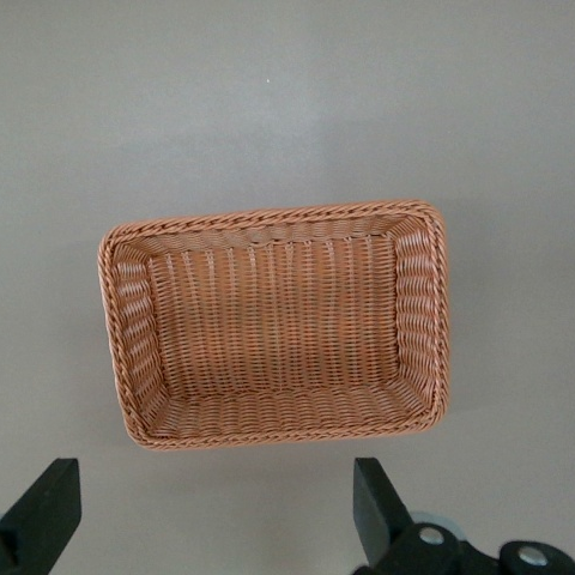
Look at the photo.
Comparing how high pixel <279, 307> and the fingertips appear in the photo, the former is higher.
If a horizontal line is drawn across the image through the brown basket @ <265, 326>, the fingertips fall below it.
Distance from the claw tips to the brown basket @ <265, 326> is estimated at 36.3 centimeters.
